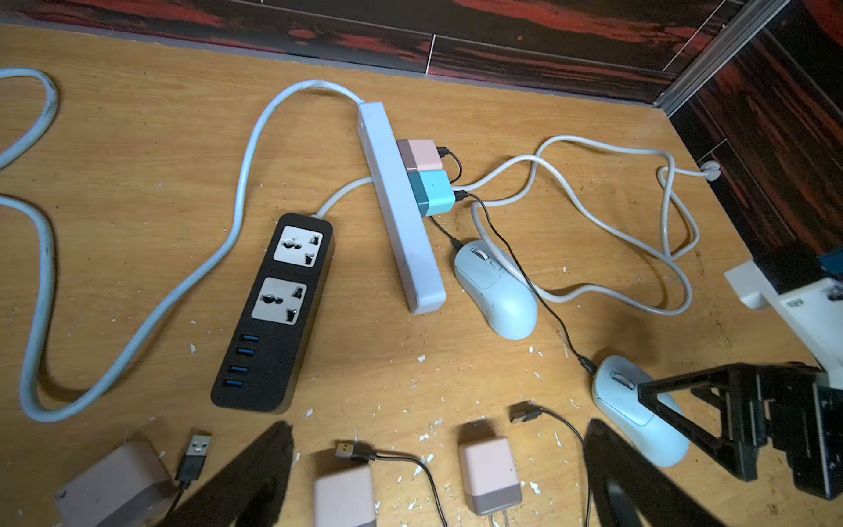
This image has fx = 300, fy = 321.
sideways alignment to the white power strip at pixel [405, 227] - left: 24 mm
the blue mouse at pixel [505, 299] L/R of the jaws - right
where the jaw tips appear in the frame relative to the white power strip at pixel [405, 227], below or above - below
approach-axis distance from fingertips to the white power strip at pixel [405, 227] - 199 mm
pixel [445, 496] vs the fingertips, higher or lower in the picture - lower
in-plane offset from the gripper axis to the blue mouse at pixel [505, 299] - right: 70 mm, down: 66 mm
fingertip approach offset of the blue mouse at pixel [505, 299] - 178 mm
